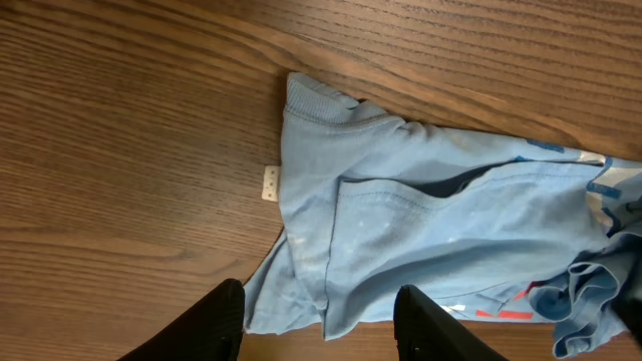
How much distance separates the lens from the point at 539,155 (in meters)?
0.215

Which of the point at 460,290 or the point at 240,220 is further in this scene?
the point at 460,290

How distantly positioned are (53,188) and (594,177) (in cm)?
36.6

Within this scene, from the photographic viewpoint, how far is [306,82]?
182 millimetres

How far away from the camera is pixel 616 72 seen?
20.0cm

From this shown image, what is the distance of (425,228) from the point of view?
0.232 metres

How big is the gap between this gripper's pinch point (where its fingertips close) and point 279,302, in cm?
17.8

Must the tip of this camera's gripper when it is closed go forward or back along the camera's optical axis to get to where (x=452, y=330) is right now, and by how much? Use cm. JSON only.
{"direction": "back", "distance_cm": 3.1}

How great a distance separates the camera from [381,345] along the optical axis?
31.3 centimetres

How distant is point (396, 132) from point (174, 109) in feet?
0.429

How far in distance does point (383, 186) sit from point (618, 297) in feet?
0.675

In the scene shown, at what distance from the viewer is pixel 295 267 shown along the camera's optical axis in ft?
0.783

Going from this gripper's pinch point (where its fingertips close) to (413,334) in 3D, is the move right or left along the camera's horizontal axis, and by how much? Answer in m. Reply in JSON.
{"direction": "right", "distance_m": 0.023}

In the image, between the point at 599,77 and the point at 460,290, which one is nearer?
the point at 599,77

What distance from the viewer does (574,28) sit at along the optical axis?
18.5cm

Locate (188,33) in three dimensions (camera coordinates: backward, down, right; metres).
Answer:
(-0.169, -0.077, -0.070)

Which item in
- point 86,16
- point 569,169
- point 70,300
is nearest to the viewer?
point 86,16

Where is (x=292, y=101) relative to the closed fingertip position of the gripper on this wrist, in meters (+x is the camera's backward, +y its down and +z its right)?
(-0.089, -0.079, -0.016)

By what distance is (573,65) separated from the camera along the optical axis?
19.6cm

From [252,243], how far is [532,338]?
30.5 centimetres

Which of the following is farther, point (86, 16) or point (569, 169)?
point (569, 169)

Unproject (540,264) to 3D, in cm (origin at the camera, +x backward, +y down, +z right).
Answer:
(-24.4, 6.3, 16.5)

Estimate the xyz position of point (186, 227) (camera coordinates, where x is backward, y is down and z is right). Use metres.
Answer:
(-0.227, 0.032, -0.095)

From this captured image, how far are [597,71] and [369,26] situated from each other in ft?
0.482

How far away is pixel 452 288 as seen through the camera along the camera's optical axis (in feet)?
0.816

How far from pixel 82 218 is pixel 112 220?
0.062 ft

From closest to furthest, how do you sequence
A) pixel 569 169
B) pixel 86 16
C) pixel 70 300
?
pixel 86 16 < pixel 569 169 < pixel 70 300
